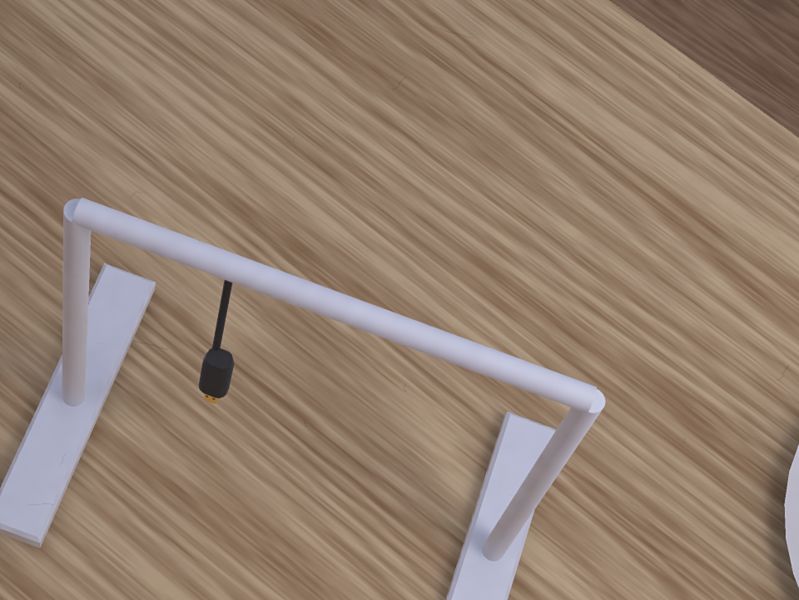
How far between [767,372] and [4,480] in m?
0.432

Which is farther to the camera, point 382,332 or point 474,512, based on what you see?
point 474,512

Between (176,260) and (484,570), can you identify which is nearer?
(176,260)

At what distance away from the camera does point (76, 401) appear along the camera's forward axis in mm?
944

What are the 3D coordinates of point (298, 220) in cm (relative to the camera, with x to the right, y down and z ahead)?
(-5.8, -4.5, 103.6)

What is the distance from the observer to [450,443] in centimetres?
99.0

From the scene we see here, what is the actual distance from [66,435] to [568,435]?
285mm

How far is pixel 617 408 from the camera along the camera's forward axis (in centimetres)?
101.7

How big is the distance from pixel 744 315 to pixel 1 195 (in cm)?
43.1

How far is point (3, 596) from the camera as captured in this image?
911 mm

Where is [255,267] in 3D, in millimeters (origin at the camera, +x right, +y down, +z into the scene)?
(-61, -14, 773)

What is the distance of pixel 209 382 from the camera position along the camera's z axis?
859 mm

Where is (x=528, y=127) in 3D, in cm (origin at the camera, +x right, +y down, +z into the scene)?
(7.8, -10.4, 109.1)

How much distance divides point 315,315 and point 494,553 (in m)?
0.171

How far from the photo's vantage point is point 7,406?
3.139 feet

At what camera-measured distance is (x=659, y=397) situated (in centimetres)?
102.4

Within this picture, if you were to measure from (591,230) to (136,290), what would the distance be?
0.887ft

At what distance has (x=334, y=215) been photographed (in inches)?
41.00

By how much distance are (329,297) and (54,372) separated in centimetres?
24.3

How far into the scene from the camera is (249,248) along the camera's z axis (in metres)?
1.023

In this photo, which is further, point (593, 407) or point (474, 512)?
point (474, 512)
